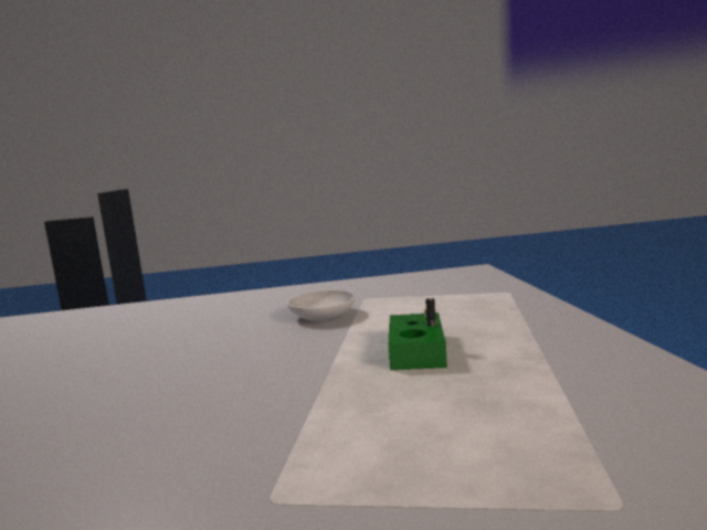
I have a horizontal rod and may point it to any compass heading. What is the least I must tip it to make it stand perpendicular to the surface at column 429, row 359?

about 0 degrees

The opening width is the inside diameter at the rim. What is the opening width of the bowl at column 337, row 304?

about 10 cm

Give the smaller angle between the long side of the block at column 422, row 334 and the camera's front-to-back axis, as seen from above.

about 6 degrees

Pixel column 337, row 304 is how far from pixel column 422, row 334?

about 26 cm

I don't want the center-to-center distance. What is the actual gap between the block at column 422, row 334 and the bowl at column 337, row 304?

about 11 cm

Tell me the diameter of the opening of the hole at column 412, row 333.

about 3 cm

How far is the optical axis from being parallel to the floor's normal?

about 79 degrees

